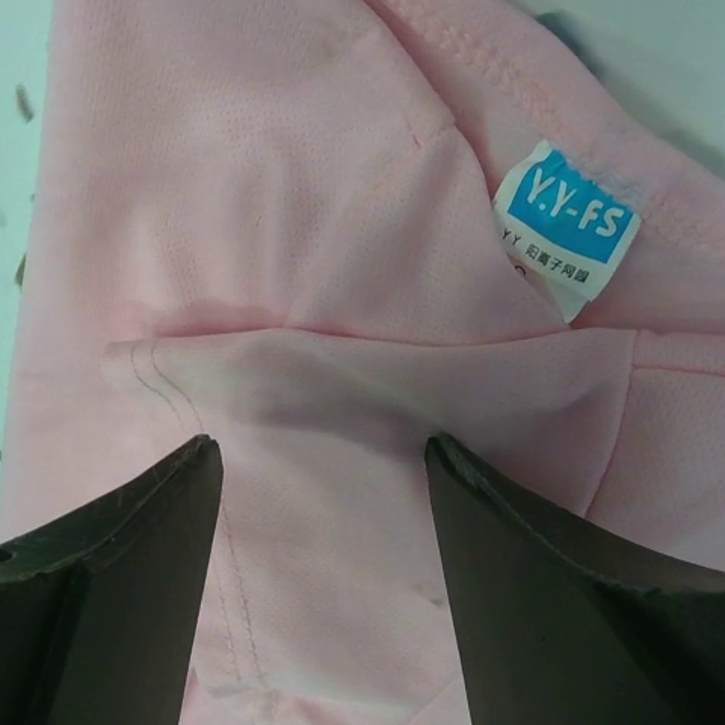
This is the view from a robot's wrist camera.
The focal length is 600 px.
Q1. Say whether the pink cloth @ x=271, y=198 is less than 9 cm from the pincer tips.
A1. yes

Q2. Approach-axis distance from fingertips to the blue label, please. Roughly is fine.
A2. I'd say 1 cm.

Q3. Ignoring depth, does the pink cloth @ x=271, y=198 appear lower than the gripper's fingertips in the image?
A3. No.

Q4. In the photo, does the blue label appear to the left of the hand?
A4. no

